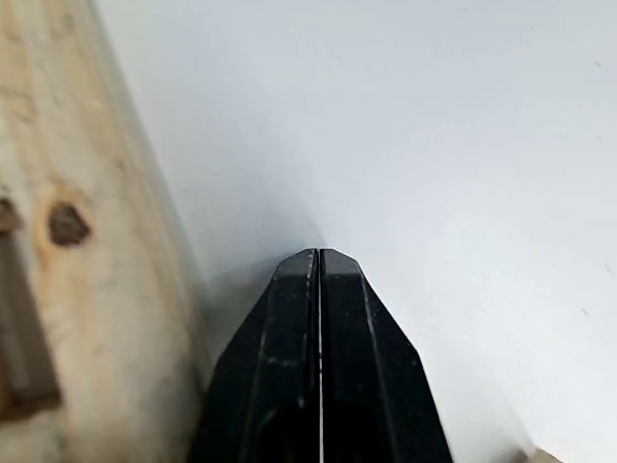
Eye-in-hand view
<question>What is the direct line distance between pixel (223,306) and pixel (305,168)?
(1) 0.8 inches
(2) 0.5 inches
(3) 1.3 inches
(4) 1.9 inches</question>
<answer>4</answer>
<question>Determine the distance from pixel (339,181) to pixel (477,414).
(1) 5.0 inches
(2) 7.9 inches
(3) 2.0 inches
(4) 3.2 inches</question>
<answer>4</answer>
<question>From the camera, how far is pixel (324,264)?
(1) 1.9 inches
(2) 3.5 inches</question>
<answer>2</answer>
